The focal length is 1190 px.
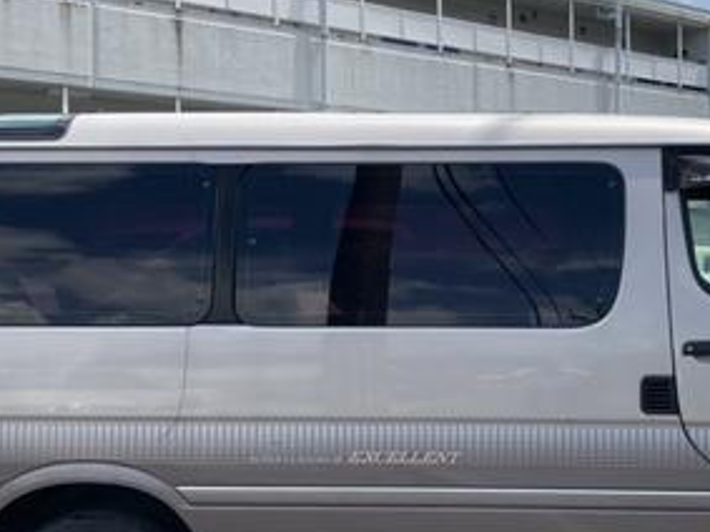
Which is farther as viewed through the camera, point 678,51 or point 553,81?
point 678,51

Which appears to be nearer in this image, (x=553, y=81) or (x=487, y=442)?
(x=487, y=442)

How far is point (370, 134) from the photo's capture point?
13.7ft

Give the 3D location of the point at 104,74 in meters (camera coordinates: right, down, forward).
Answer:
(-3.92, -3.01, 19.29)

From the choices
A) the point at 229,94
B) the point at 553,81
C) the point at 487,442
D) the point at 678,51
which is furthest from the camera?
the point at 678,51

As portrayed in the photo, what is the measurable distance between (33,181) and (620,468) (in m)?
2.26

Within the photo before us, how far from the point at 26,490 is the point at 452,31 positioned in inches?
827

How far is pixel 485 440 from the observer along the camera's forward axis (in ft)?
12.9

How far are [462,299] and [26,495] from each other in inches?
64.4

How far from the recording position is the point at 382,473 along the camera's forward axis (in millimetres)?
3980

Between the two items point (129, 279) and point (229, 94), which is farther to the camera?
point (229, 94)

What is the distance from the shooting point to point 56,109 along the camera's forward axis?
19966 mm

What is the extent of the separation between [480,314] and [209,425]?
0.99 meters

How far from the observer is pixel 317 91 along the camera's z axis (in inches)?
859

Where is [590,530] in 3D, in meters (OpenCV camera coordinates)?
(0.79, 0.89, 3.91)

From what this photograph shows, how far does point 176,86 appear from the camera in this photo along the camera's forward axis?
1999 cm

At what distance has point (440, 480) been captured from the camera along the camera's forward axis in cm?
396

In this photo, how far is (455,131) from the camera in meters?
4.15

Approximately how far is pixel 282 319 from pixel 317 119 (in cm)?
73

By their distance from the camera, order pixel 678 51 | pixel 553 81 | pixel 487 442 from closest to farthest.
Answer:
pixel 487 442 → pixel 553 81 → pixel 678 51

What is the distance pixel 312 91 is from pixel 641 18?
1134 cm

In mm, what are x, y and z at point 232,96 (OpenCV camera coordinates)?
(-2076, -2890, 20762)

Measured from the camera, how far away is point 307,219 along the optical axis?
13.6 feet
